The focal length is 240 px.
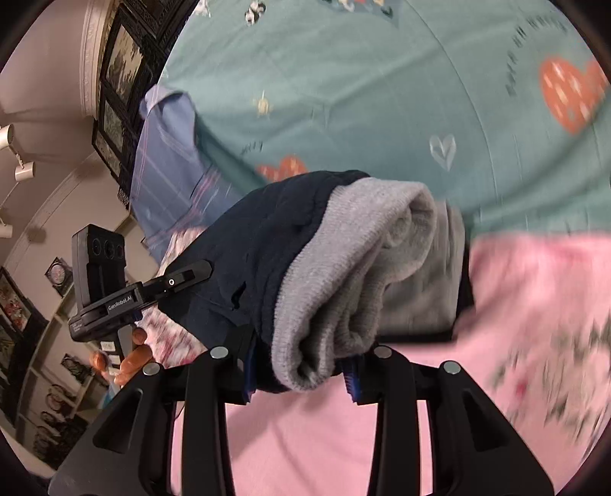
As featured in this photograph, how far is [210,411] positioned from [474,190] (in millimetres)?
408

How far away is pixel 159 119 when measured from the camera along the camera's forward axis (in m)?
0.509

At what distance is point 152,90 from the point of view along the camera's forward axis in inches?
16.53

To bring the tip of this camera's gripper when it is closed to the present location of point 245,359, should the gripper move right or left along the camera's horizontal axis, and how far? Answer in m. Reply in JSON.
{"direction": "left", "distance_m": 0.022}

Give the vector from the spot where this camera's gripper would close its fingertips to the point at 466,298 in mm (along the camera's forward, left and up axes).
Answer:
(142, -232, -34)

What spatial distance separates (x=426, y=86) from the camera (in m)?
0.227

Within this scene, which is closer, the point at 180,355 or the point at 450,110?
the point at 450,110

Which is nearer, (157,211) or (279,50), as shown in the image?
(279,50)

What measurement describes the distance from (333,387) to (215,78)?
0.630m

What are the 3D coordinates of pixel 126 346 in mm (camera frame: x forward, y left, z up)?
(181, 185, -102)

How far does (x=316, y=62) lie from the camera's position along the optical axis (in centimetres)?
27.3

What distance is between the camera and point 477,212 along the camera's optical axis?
313 mm

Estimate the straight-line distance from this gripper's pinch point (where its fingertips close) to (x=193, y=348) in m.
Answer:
0.567

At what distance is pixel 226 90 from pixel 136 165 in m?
0.845

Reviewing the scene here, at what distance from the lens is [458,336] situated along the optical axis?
0.259 metres

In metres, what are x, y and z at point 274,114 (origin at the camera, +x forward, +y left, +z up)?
(0.380, 0.052, 0.248)

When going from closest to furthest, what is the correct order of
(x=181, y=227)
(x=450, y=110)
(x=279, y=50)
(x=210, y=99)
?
1. (x=450, y=110)
2. (x=279, y=50)
3. (x=210, y=99)
4. (x=181, y=227)

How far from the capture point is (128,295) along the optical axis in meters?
0.162

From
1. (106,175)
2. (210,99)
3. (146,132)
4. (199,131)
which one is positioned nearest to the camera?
(210,99)

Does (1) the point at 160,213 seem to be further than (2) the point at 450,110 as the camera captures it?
Yes

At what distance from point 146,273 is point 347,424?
2.394m

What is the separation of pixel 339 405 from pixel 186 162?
76.7cm

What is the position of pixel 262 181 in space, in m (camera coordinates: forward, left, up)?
(0.603, 0.106, 0.180)

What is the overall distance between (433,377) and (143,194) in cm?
147.7

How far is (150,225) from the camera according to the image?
4.413ft

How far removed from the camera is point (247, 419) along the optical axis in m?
0.389

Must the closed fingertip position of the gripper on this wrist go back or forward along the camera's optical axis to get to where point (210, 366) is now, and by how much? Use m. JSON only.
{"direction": "back", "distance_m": 0.061}
